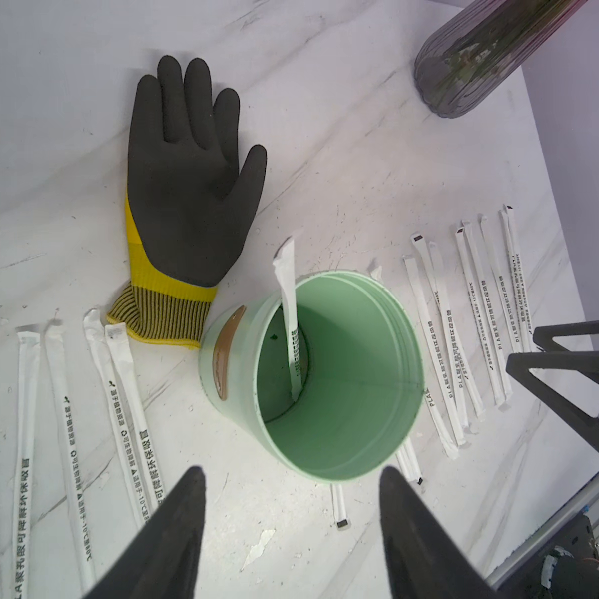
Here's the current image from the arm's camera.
Prompt: Give me the side offset to the yellow cuff at pixel column 170, row 312, measured from the fingertips. [centimeters] Leave out the unit. Use signs: + is right.
Response: -10.5

Prompt: Ignoring left-right and up-down, how far ahead of the fingers along the gripper's pointing direction is the yellow cuff at pixel column 170, row 312? [centimeters] Leave out the unit.
Response: 18.2

